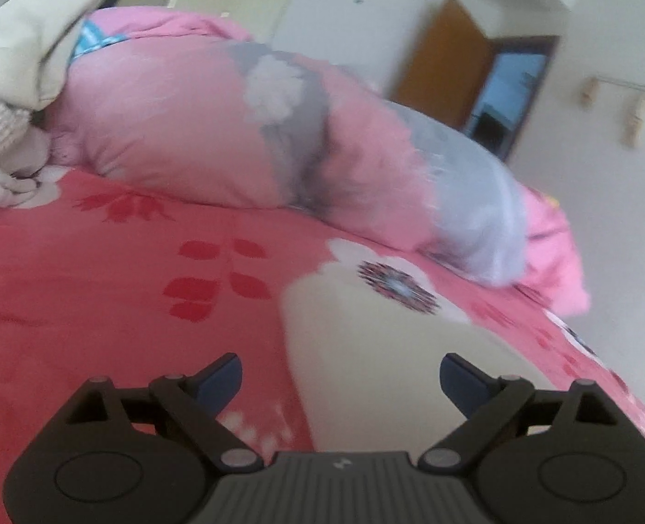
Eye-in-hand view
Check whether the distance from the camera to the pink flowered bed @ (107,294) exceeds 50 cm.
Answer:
no
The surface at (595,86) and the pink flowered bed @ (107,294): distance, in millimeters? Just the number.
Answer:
2252
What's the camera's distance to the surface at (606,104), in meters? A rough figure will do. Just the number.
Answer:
1.22
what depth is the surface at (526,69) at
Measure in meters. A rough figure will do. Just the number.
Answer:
1.96
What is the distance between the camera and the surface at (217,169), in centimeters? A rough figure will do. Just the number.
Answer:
46
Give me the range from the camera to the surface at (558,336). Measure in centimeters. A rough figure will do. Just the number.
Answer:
61
